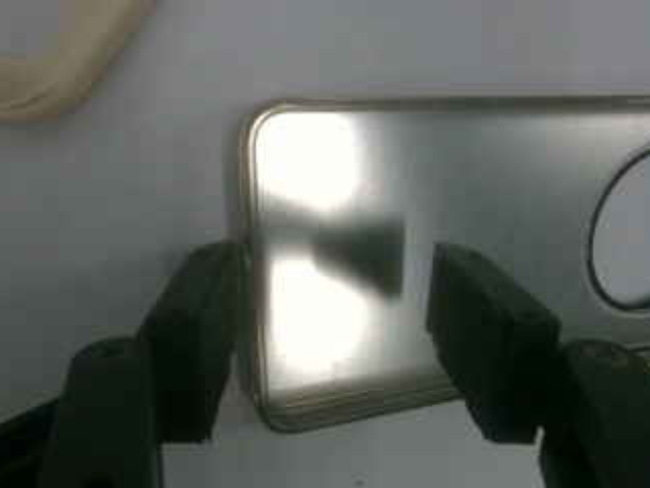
Along the optical axis, the spot at pixel <291, 108> is offset behind the spot at pixel <191, 338> by 3.8 cm.
In terms of distance to the camera, between the spot at pixel <23, 393> and the spot at pixel <537, 167> the larger belongs to the spot at pixel <537, 167>.
In this image, the depth of the spot at pixel <315, 82> is roughly 10.1 cm.
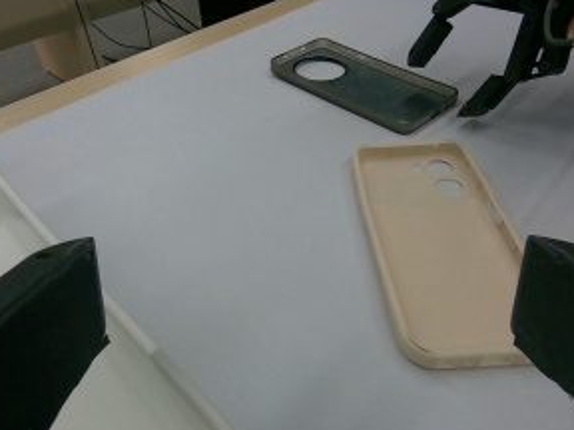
Along the optical axis, the spot at pixel <154, 8> is offset behind the spot at pixel <224, 60> by 132.7 cm.
In terms of distance to the camera, between the spot at pixel <423, 144> and the spot at pixel <505, 359> the larger belongs to the spot at pixel <423, 144>.
In this image, the depth of the spot at pixel <357, 92> is roughly 39.0 cm.
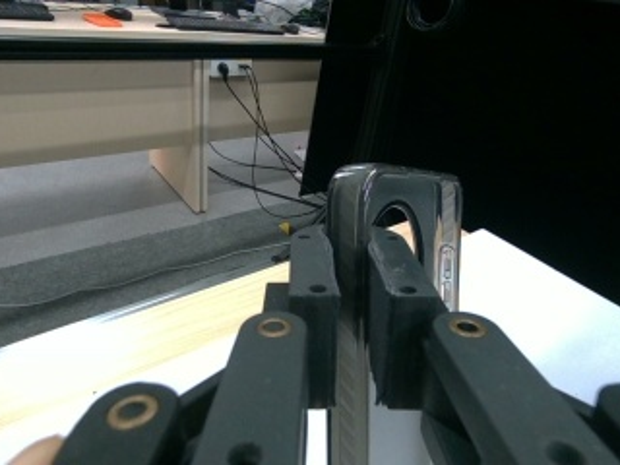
Along the optical axis, the spot at pixel <508, 144> is offset behind the spot at pixel <90, 57> by 25.3 cm.
In terms of distance to the camera, between the spot at pixel <6, 436> and the spot at pixel <138, 241> the larger belongs to the spot at pixel <138, 241>.
In this image, the depth of the spot at pixel <24, 440> is roughly 31.8 cm.
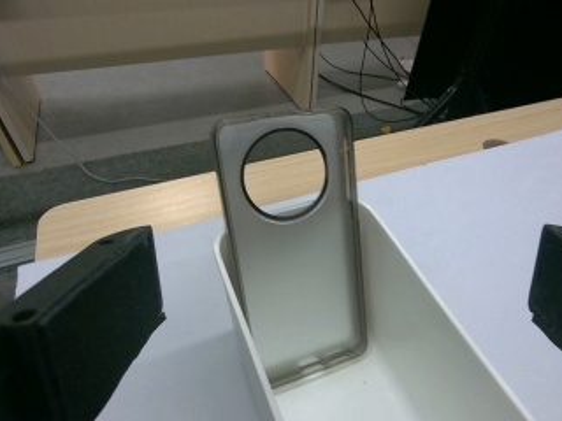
Along the optical axis, the spot at pixel <99, 41> is offset behind the spot at pixel <78, 311> by 132.3 cm.
In terms of distance to the camera, between the spot at pixel <86, 51> and the spot at pixel <197, 141> the larger belongs to the spot at pixel <197, 141>.
In this image, the depth of the spot at pixel <178, 153> is roughly 161.8 cm.
